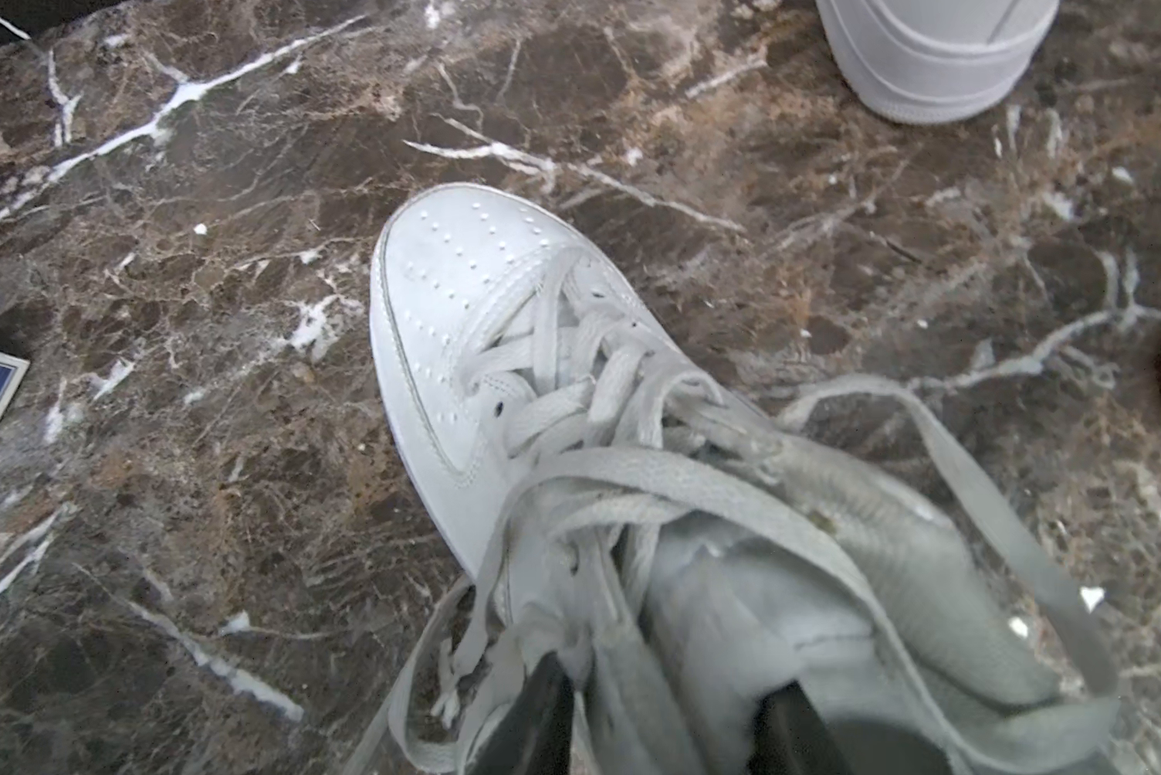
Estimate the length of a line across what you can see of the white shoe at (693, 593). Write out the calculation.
True size ≈ 17.1 cm
Opposite edges: (397, 446), (1049, 770)
Size in pixels = sqrt((1049 - 397)^2 + (770 - 446)^2) = 728 px
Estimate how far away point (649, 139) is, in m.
0.24
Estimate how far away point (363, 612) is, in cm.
19.2
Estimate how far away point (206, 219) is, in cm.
25.2
